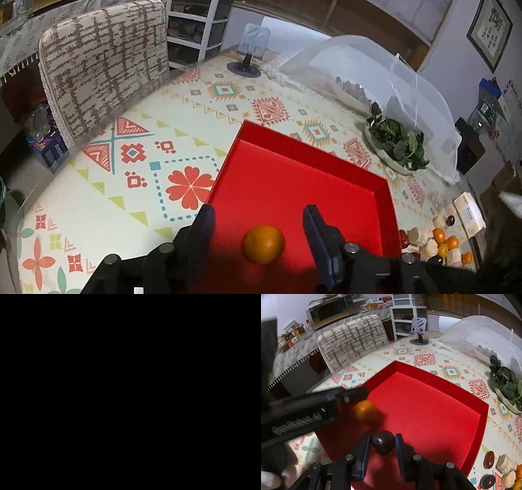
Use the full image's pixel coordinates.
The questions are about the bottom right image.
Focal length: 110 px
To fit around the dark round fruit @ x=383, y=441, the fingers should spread 2.5 cm.
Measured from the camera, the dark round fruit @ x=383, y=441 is 11.1 cm away.
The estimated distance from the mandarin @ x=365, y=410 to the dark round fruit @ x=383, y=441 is 6.4 cm.
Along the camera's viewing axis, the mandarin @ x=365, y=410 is 16.1 cm out.
